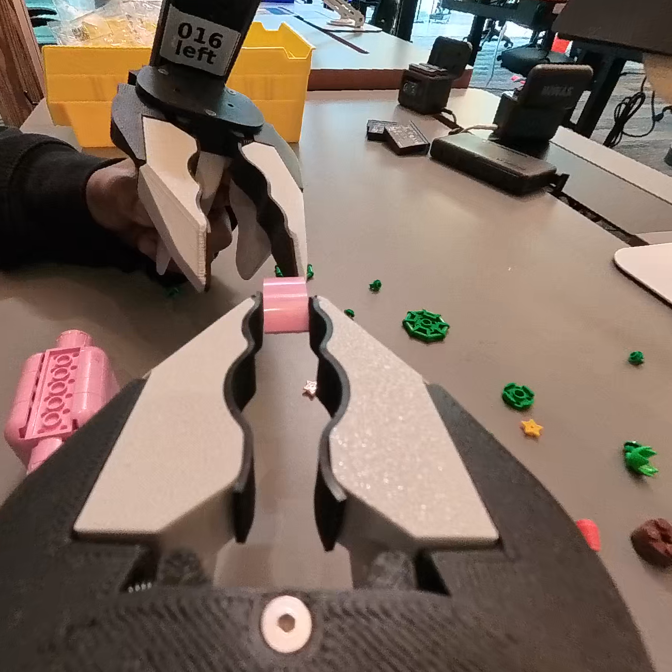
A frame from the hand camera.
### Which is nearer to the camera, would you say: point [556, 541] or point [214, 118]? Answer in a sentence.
I'd say point [556, 541].

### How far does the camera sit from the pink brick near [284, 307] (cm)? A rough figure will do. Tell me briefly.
About 15 cm from the camera.

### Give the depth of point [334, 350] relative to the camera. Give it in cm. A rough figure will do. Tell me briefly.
Around 11 cm.

